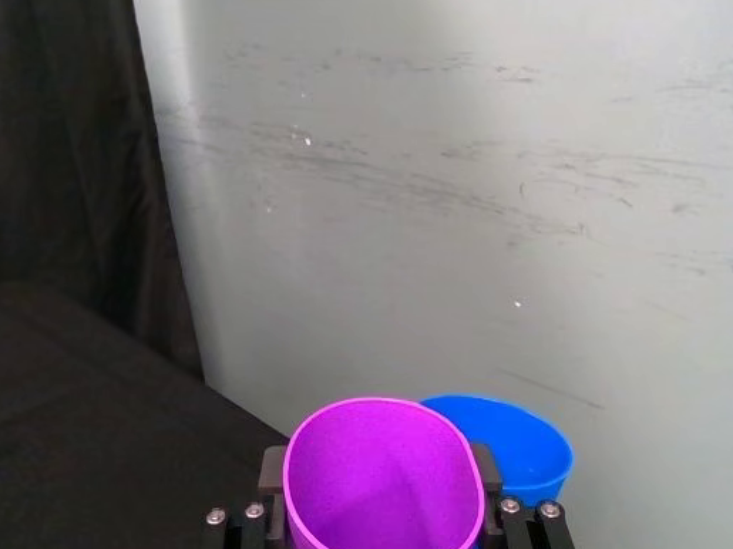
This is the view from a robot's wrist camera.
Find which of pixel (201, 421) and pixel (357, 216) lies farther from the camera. pixel (357, 216)
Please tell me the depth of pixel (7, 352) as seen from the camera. 0.585 m
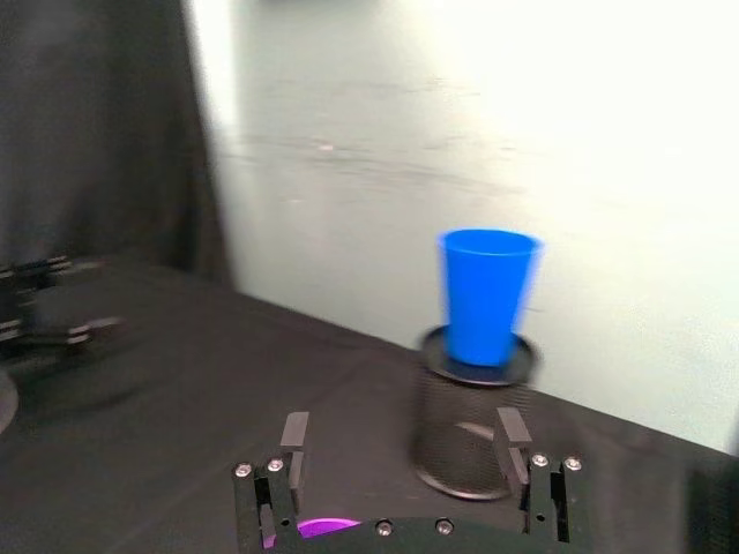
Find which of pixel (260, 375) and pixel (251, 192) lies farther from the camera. pixel (251, 192)
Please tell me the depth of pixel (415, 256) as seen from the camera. 0.833 m
